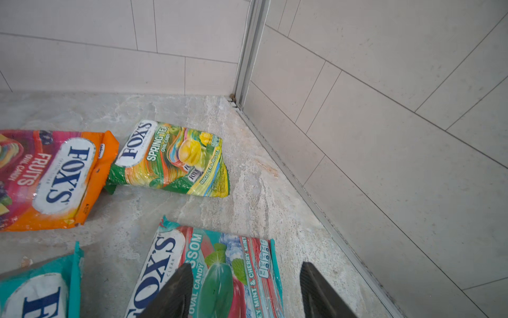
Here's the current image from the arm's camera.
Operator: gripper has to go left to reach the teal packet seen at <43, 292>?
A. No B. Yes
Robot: B
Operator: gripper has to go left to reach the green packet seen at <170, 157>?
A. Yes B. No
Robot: A
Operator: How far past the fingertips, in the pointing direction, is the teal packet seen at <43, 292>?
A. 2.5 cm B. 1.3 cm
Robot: A
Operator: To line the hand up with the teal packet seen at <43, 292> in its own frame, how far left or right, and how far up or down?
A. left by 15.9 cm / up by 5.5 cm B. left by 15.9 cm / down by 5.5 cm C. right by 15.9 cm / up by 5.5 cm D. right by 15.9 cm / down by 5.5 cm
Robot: B
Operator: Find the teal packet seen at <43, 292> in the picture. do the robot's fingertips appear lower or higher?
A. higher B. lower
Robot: A
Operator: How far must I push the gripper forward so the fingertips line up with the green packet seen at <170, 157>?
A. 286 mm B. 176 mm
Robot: B
